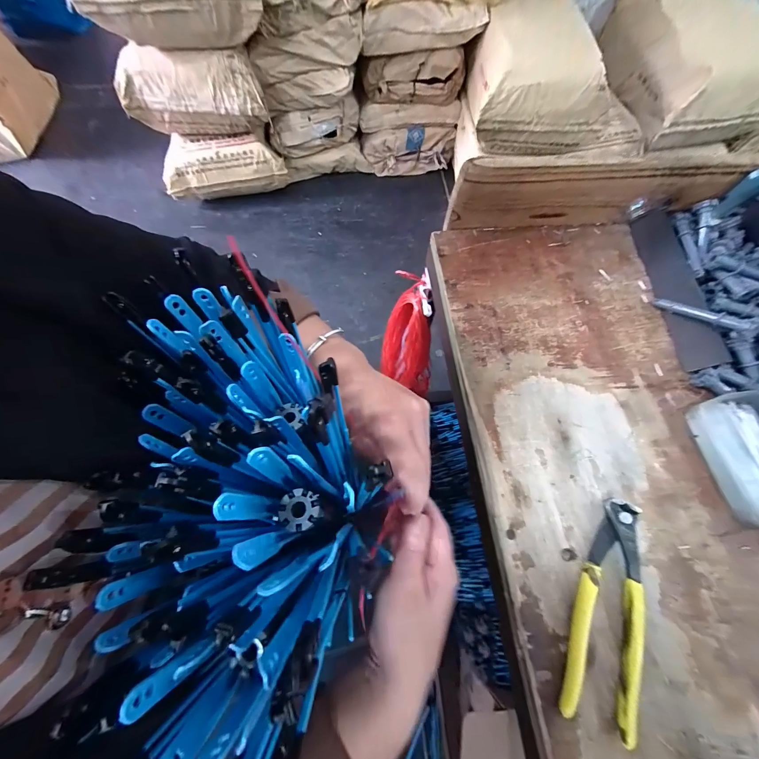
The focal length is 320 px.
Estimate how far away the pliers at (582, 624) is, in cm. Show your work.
Edges: (637, 508), (619, 733)
Actual span parallel to the image plane ≈ 18.3 cm
Apparent span = sqrt((637 - 619)^2 + (733 - 508)^2) = 226 px
Distance from the camera = focal length * actual span / apparent span = 320 * 18.3 / 226 = 25.9 cm
